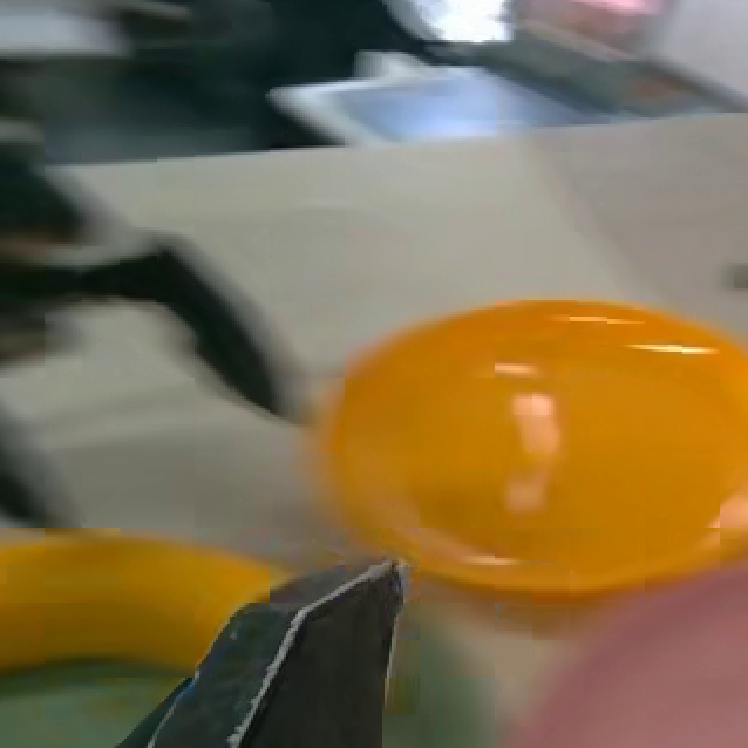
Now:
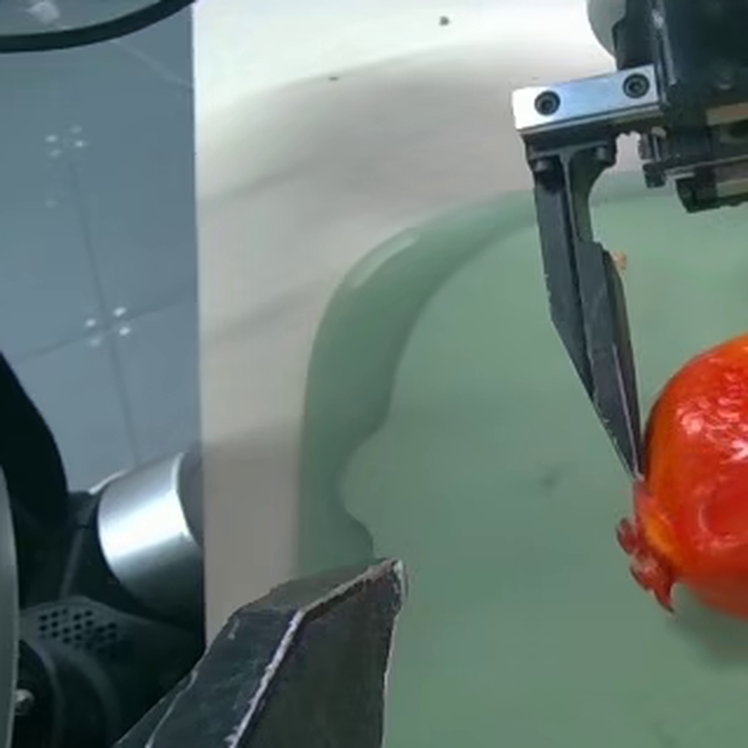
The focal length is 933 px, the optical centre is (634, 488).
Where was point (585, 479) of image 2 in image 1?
out of view
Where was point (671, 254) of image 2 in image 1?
hidden
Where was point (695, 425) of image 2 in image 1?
out of view
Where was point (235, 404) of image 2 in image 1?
out of view
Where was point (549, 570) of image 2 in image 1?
out of view
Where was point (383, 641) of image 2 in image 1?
on the gripper
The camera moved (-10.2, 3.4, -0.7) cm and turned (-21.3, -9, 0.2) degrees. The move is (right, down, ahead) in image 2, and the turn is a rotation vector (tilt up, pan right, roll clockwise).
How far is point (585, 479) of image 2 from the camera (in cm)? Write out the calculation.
In image 1: out of view, so can't triangulate
Estimated depth: about 25.9 cm
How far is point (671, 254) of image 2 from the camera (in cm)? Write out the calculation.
In image 1: hidden, so can't triangulate
Estimated depth: about 29.9 cm
